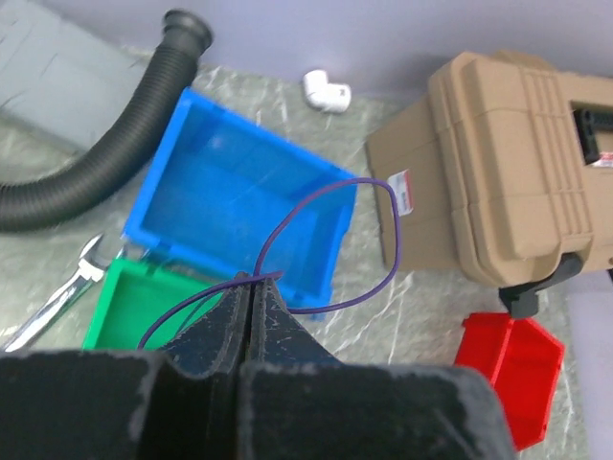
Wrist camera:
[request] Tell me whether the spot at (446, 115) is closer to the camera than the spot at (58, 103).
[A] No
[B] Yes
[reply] [A] No
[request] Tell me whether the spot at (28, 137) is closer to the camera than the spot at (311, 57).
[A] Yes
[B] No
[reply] [A] Yes
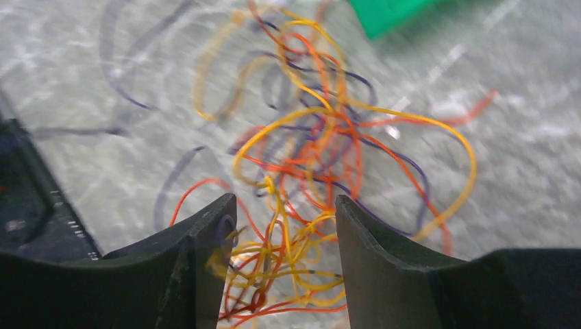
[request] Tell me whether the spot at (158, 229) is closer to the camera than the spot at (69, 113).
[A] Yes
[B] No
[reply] [A] Yes
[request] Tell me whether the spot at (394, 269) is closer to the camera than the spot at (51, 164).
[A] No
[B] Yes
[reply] [B] Yes
